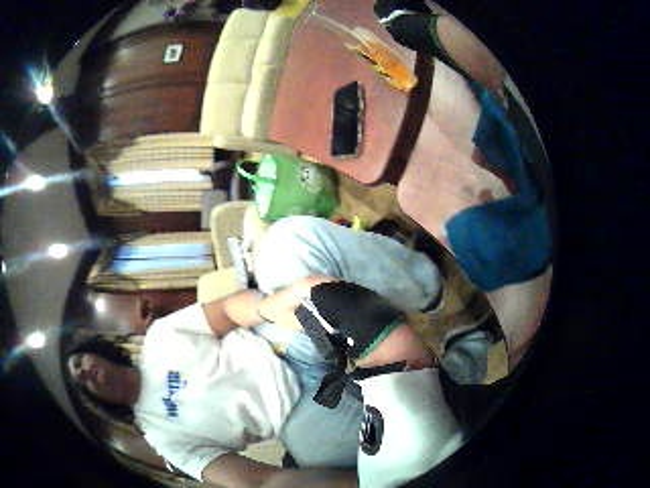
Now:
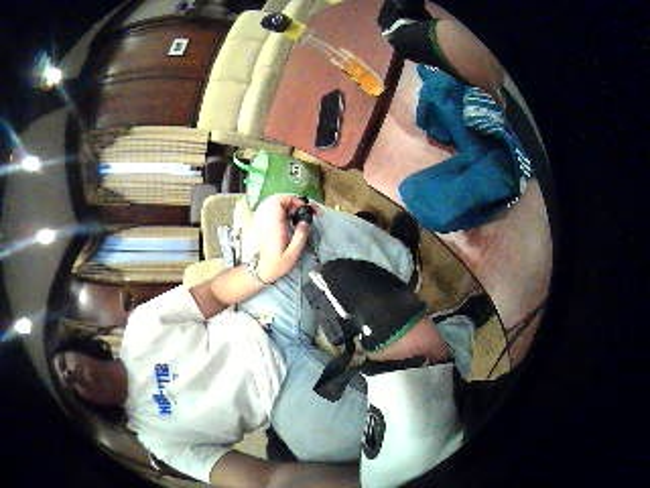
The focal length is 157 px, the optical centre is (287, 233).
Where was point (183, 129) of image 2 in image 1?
[188, 135]
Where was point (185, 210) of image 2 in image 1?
[197, 215]
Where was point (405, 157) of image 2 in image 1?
[451, 180]
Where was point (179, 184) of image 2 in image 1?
[189, 189]
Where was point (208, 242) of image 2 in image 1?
[220, 252]
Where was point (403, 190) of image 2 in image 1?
[450, 227]
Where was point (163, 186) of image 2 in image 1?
[173, 193]
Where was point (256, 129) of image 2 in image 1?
[262, 131]
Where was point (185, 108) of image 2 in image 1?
[188, 115]
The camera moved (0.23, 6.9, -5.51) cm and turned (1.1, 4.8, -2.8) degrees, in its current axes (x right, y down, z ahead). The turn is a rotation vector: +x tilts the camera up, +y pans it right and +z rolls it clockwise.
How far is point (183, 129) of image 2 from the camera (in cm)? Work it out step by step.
In image 1: (188, 135)
Lens distortion: too large to triangulate
Estimated depth ≈ 221.6 cm
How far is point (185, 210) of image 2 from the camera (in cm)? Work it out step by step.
In image 1: (197, 215)
Lens distortion: too large to triangulate
Estimated depth ≈ 329.4 cm
